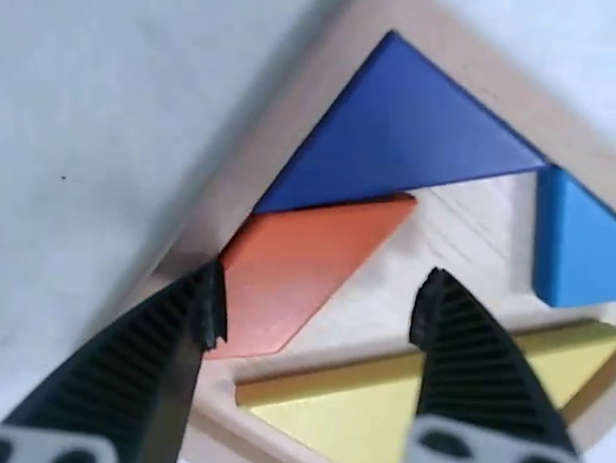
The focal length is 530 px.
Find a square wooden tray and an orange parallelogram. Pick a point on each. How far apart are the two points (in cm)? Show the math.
Square wooden tray: pixel (215, 194), depth ≈ 12.0 cm
Orange parallelogram: pixel (303, 275), depth ≈ 12.8 cm
Offset in the image plane ≈ 2.8 cm
Depth offset = 12.8 - 12.0 = 0.8 cm
Straight-line distance = √(offset in the image plane² + depth offset²) = √(2.8² + 0.8²) = 2.9 cm
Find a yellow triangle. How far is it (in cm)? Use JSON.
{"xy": [391, 398], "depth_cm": 14.1}
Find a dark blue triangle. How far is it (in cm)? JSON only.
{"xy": [403, 136], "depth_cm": 11.8}
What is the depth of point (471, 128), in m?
0.118
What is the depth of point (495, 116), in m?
0.119
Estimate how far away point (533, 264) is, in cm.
13.5
